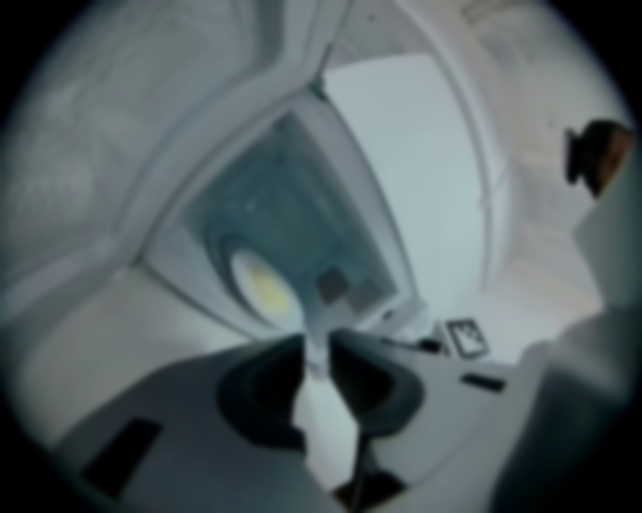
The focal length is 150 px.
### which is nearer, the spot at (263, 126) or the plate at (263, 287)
The spot at (263, 126)

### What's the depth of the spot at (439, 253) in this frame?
About 83.3 cm

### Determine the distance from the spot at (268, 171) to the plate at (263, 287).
About 27.8 cm

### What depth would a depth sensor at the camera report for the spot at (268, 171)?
About 32.7 cm

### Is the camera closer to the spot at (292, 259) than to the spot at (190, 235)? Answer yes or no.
No

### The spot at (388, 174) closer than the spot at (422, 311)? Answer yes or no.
No

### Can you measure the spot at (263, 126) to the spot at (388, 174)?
About 62.2 cm

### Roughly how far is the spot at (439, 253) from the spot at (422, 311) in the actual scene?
About 84.3 cm

